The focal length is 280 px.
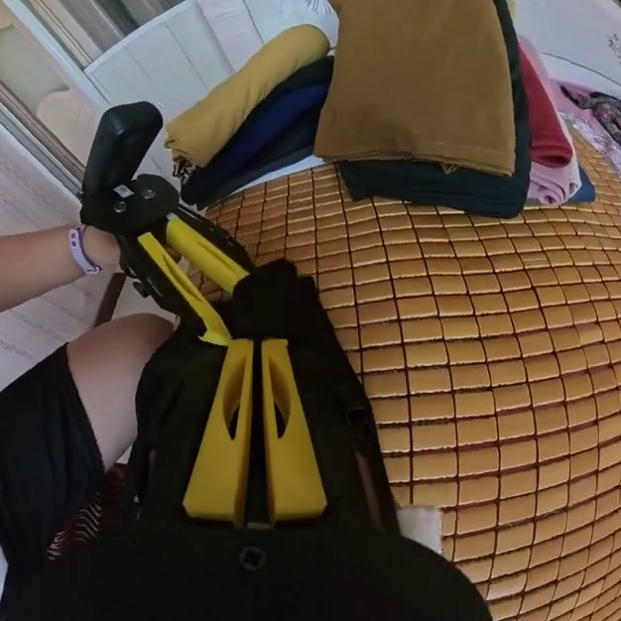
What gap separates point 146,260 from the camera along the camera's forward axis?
0.521ft

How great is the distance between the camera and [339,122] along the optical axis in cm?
36.0

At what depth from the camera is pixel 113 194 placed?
166mm

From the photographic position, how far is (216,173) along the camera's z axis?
1.457ft

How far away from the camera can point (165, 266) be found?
0.160 meters

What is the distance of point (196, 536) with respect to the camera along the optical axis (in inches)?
1.58
